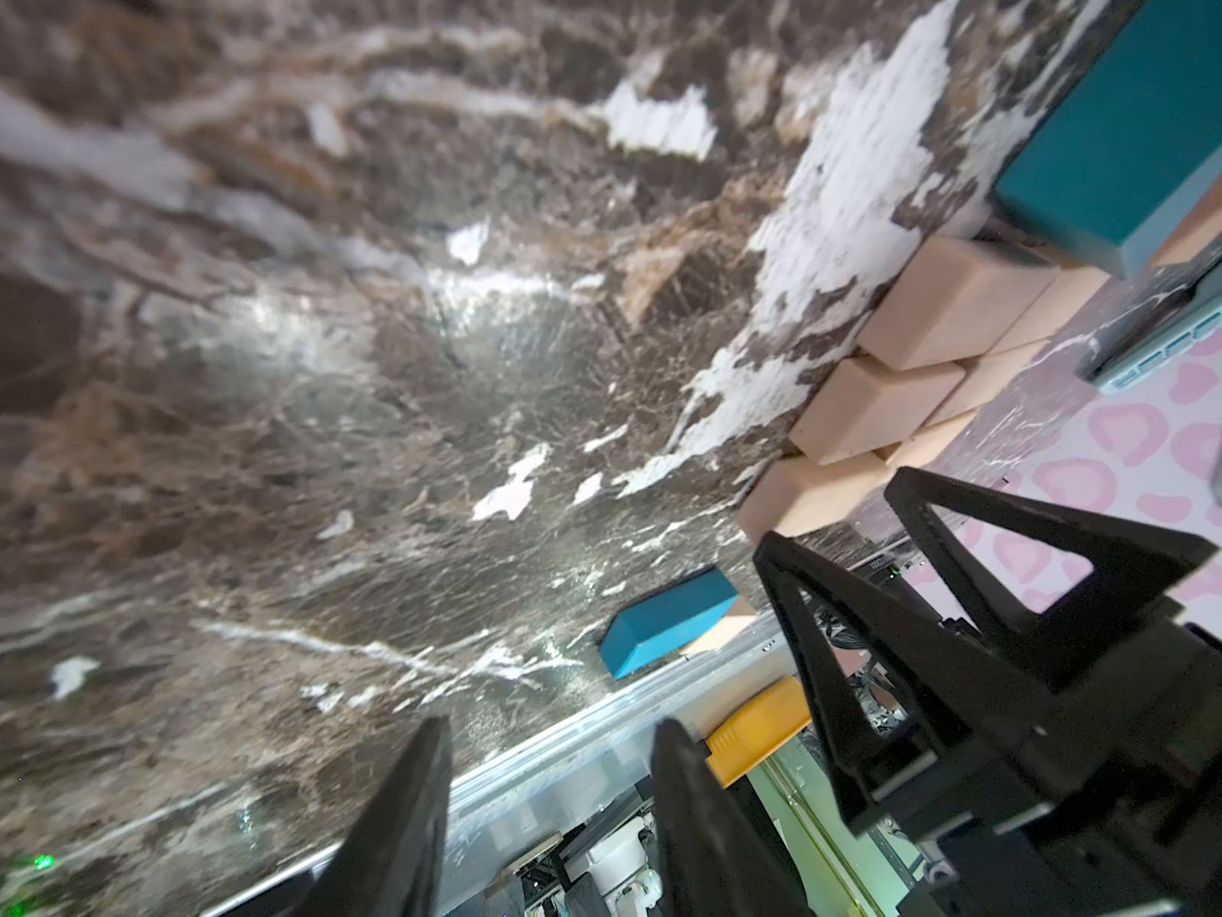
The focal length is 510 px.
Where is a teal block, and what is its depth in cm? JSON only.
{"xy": [668, 619], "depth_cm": 20.8}
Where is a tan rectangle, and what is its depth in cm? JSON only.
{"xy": [871, 406], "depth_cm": 14.7}
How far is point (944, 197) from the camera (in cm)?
12.1
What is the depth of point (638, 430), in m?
0.121
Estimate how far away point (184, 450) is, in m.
0.067
